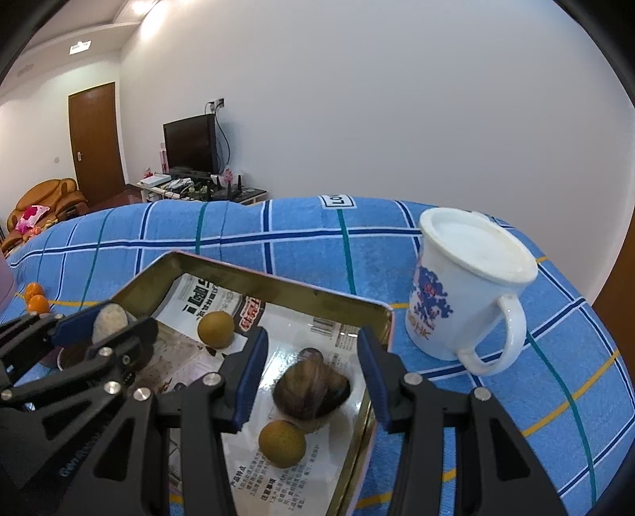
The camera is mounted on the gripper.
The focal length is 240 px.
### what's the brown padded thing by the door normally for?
sitting on

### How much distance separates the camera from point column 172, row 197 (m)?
1.501

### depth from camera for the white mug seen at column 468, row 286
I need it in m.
0.121

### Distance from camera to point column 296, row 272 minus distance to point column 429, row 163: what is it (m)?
-0.656

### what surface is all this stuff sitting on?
It's on a table covered with a blue checked cloth.

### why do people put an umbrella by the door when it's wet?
So it can drip dry without soaking the rest of the house.

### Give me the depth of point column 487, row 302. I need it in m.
0.119

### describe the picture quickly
A black gripper reaches over a newspaper-lined tray holding a dark shell-like object and two brownish-yellow balls, with a lidded mug beside it and a TV, armchair and door in the room behind.

